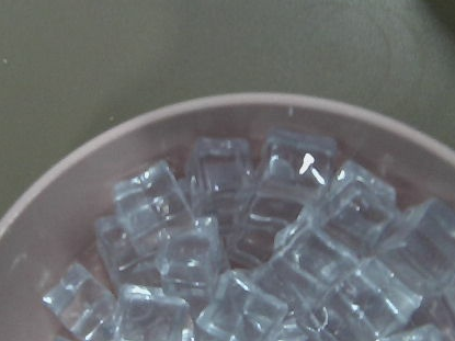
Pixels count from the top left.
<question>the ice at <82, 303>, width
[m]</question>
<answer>0.027</answer>
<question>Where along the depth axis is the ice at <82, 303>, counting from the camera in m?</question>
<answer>0.193</answer>
